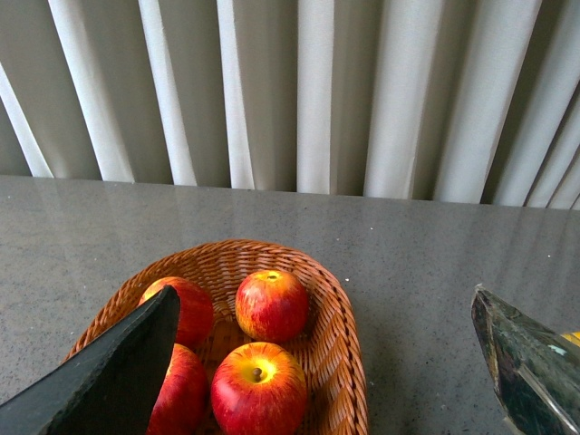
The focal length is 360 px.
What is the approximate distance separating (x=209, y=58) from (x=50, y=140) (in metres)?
0.373

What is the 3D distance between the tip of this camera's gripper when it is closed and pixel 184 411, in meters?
0.208

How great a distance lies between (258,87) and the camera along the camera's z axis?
60.5cm

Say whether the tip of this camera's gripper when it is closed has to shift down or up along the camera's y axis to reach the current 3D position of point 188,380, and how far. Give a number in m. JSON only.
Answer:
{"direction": "down", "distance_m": 0.095}

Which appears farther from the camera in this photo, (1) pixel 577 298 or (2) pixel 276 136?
(2) pixel 276 136

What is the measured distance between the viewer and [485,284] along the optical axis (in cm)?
47.7

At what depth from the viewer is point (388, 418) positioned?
0.322 m

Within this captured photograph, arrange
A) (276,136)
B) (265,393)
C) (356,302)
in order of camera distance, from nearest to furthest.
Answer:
(265,393)
(356,302)
(276,136)

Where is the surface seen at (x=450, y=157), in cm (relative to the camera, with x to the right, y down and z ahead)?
(29.1, -11.8, 64.9)

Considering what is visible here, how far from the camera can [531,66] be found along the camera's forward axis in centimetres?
55.5

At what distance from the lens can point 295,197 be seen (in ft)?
2.278

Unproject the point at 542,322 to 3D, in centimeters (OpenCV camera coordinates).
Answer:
(29.4, 11.6, 41.7)

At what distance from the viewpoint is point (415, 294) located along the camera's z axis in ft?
1.513

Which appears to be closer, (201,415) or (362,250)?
(201,415)

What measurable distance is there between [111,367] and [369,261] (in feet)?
1.567

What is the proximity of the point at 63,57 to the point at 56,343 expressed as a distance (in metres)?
0.521

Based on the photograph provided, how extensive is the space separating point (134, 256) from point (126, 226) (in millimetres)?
95

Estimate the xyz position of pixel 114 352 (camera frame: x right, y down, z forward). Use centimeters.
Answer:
(-3.5, 2.6, 7.2)

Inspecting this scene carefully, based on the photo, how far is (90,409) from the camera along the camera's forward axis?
6.3cm

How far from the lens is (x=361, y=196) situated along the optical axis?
0.721 metres

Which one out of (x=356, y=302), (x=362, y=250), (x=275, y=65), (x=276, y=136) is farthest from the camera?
(x=276, y=136)

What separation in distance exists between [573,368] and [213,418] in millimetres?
277

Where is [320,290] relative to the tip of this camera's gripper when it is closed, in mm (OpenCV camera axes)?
(23, 49, 273)

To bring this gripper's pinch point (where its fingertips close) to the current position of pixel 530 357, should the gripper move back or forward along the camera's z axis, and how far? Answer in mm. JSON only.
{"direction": "back", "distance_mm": 26}

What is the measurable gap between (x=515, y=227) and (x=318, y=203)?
0.336 metres

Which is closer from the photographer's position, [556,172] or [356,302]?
[356,302]

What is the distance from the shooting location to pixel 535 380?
0.075 meters
